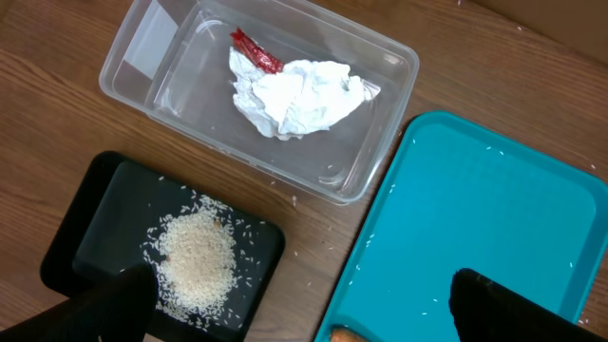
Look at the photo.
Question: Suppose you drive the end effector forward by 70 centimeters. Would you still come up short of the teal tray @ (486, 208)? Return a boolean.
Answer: false

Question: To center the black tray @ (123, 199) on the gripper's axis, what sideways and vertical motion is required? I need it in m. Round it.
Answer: left by 0.25 meters, down by 0.15 meters

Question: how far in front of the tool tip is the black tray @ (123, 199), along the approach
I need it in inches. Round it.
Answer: 11 inches

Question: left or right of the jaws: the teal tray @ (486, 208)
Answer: right

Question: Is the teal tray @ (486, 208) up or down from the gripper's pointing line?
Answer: down

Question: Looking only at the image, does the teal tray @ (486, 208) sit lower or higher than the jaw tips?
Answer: higher

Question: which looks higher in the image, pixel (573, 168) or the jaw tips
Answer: pixel (573, 168)

